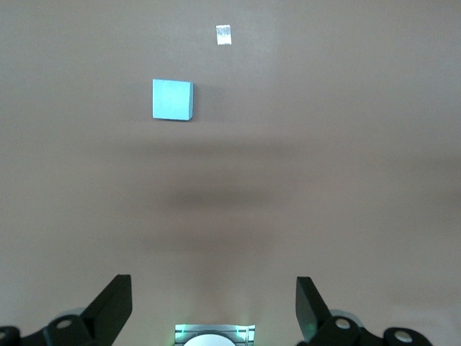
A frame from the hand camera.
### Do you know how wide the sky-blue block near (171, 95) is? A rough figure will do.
approx. 0.06 m

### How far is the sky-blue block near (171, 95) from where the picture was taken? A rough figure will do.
approx. 0.45 m

